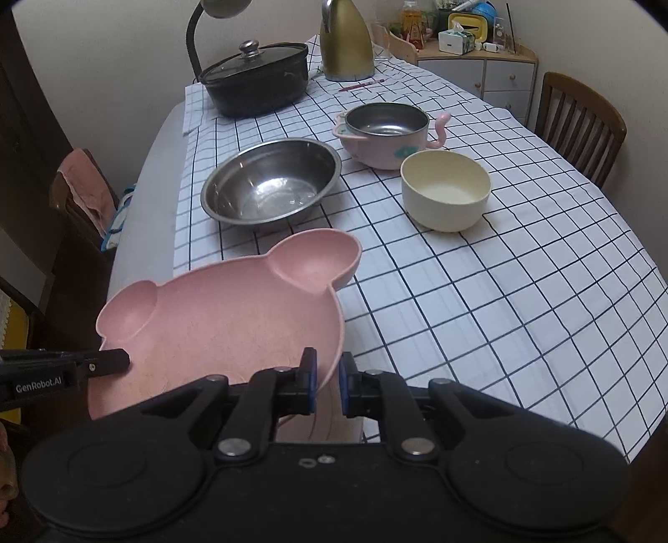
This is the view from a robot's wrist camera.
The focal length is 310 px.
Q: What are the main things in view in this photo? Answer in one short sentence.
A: In view are a black gripper, a pink board, several bowls, a pot, a gold jug, a table with a cloth, a chair and a cabinet.
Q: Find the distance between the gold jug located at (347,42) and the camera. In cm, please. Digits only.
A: 60.4
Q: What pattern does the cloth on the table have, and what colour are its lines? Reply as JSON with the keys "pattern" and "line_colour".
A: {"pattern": "grid", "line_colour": "dark"}
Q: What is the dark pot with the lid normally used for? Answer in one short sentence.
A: It is normally used for cooking food.
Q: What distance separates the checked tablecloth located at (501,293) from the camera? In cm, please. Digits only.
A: 29.6
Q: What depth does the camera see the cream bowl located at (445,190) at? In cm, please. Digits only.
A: 38.2
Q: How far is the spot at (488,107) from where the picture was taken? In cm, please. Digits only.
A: 53.2
